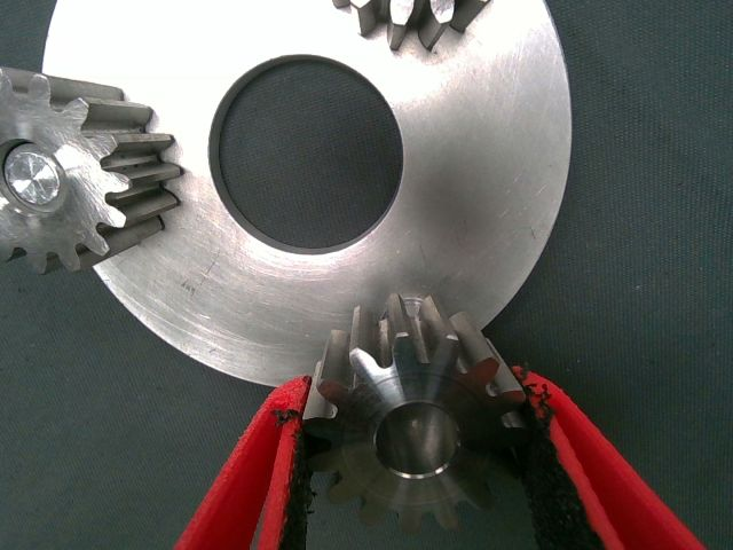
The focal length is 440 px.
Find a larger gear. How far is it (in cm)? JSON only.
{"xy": [83, 195], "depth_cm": 9.3}
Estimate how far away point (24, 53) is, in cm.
11.2
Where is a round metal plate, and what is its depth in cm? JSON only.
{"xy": [250, 306], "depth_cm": 12.8}
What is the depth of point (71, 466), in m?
0.150
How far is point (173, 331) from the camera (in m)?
0.131
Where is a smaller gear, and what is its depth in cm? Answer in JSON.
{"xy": [397, 20], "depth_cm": 9.7}
